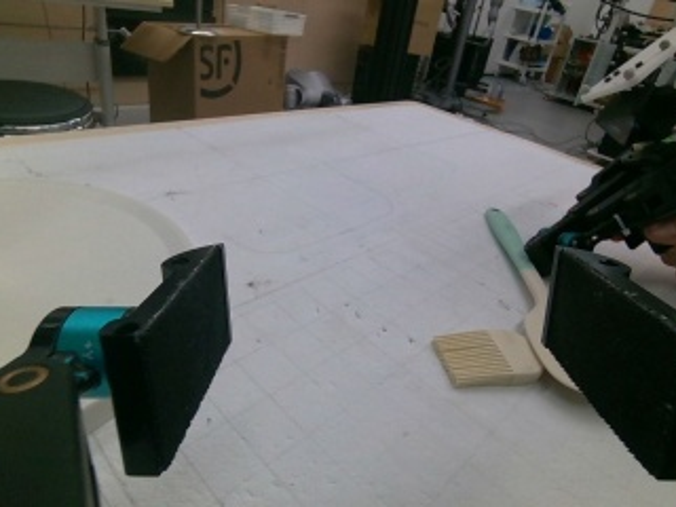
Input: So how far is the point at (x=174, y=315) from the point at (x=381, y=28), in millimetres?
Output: 1495 mm
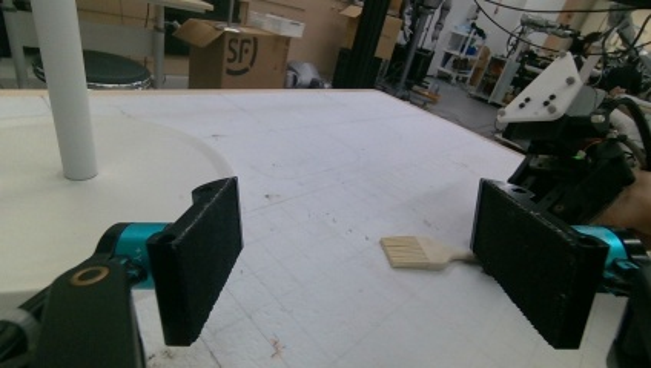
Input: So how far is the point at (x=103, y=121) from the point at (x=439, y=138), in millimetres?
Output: 467 mm
